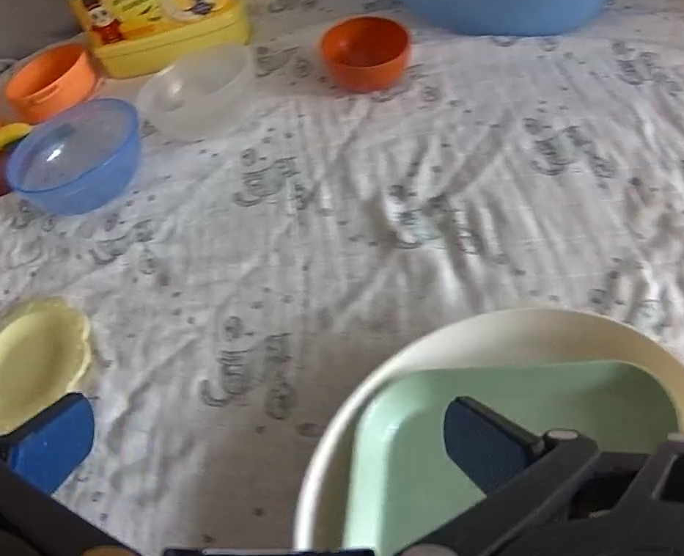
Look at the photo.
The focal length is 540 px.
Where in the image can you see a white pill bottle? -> This image doesn't seem to have a white pill bottle in it.
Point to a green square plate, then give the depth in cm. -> <525, 408>, 22 cm
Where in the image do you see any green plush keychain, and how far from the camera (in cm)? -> I can't see the green plush keychain here.
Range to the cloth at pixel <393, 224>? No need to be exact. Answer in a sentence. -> That's 30 cm.
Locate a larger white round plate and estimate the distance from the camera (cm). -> <525, 331>, 23 cm
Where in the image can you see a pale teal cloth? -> I don't see any pale teal cloth in this image.
